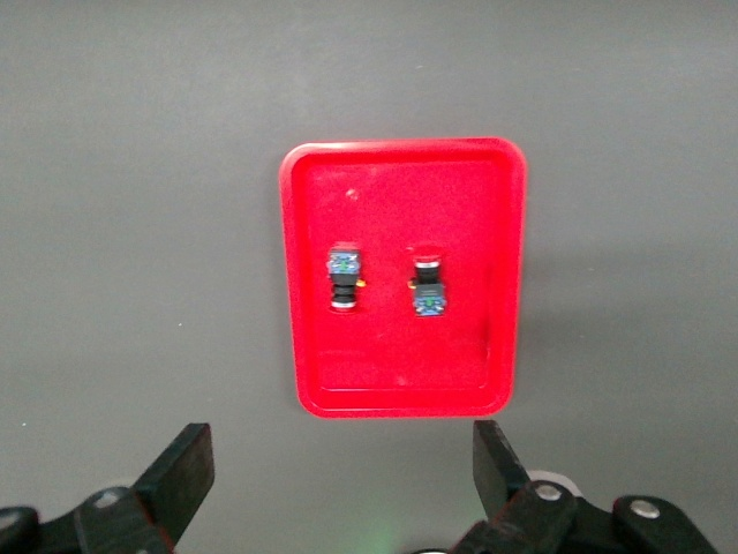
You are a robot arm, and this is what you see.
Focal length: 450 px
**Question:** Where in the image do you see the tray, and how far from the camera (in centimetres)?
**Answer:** (403, 197), 51.5 cm

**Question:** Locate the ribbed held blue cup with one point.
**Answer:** No ribbed held blue cup in view, so I can't say.

